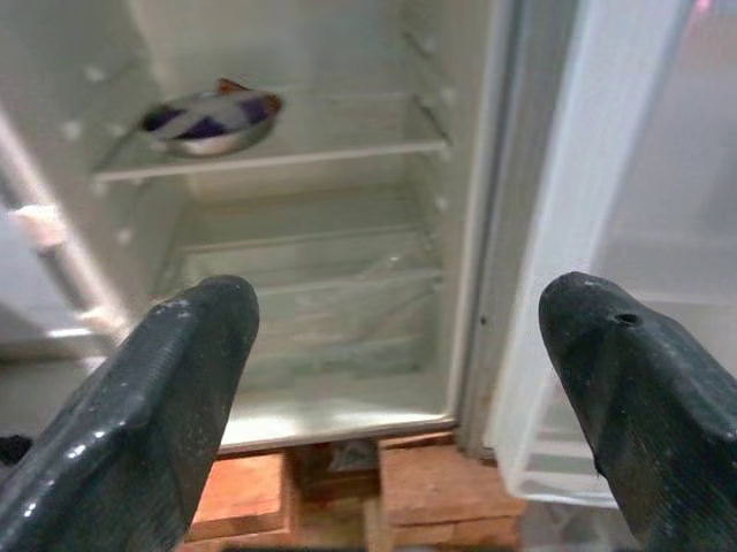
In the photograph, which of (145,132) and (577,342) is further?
(145,132)

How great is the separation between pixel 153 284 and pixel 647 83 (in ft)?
1.901

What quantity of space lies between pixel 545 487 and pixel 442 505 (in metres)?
0.173

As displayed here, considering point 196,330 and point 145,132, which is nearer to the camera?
point 196,330

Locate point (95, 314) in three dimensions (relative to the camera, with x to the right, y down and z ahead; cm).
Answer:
(-30.0, 4.3, 51.1)

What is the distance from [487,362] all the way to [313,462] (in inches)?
20.00

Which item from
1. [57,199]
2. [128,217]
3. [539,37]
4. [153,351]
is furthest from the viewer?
[128,217]

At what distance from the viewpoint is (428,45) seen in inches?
21.55

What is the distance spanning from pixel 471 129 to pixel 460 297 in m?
0.201

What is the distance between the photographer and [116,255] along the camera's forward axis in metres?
0.536

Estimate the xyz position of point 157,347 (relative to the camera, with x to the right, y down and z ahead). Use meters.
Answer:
(-0.030, 0.010, 0.065)

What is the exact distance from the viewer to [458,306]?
56.4 centimetres

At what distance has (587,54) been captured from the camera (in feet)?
0.923

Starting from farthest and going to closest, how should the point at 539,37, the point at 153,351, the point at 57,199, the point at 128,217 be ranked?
the point at 128,217 > the point at 57,199 > the point at 539,37 > the point at 153,351

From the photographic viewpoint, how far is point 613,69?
26.4cm

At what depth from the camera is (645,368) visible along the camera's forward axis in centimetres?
6.7

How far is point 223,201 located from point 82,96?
33.4 centimetres

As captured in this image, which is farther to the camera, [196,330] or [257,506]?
[257,506]

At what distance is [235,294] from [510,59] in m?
0.335

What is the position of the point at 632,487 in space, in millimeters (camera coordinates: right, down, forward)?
(41, 33, 73)

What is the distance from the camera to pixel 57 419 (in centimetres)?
5.9

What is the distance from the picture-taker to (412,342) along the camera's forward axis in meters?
0.742

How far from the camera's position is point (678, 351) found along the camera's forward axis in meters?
0.066
